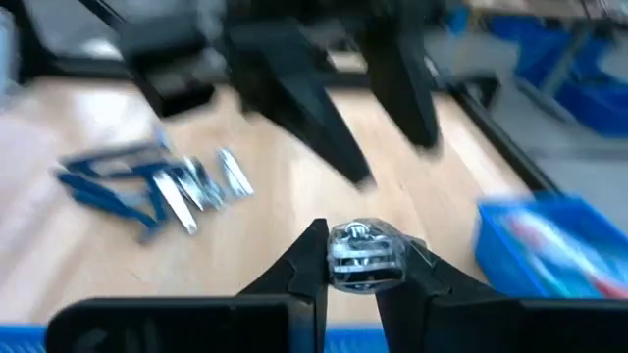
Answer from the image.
Input: Need depth of the spot at column 249, row 257 from the camera. (in inches) Format: JSON
Output: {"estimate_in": 11.5}
Input: Need depth of the spot at column 251, row 124 from the camera. (in inches) Format: JSON
Output: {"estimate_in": 18.6}
Input: Need depth of the spot at column 314, row 185 from the camera. (in inches) Format: JSON
Output: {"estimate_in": 14.8}
Input: Need depth of the spot at column 496, row 155 from the camera. (in inches) Format: JSON
Output: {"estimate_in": 17.9}
Input: Need depth of the spot at column 81, row 147 from the camera. (in inches) Format: JSON
Output: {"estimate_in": 15.6}
Input: Need depth of the spot at column 470, row 196 from the camera. (in inches) Format: JSON
Output: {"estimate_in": 15.0}
